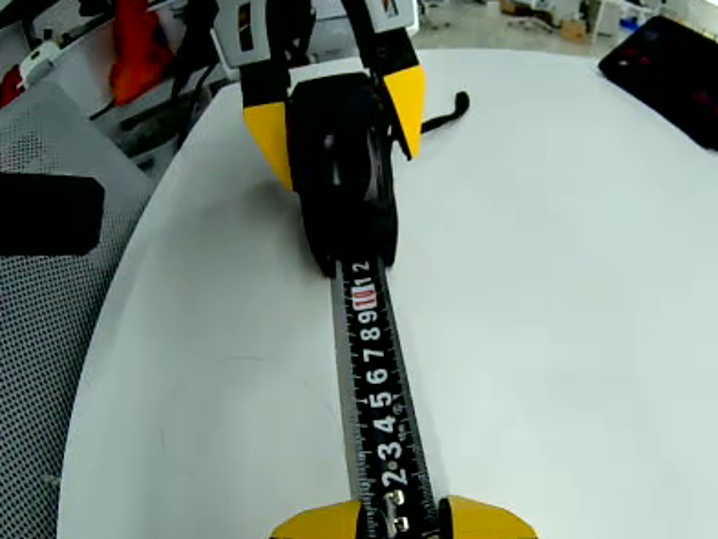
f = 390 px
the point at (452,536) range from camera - 77 mm
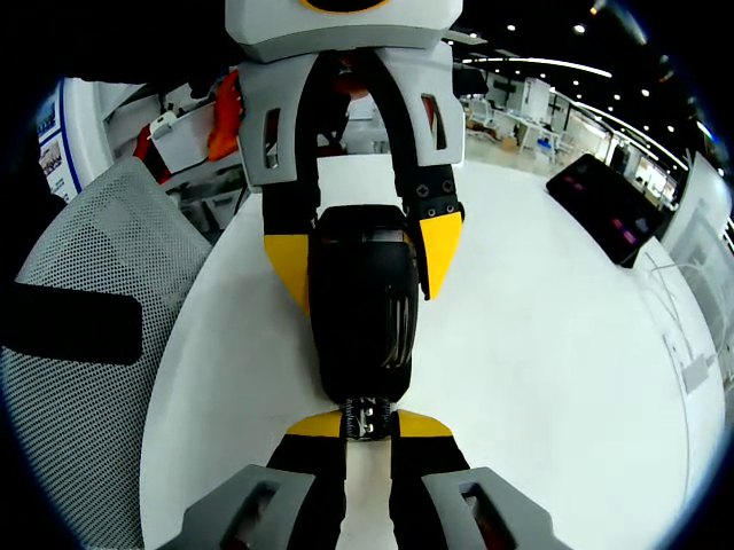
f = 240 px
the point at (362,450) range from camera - 114 mm
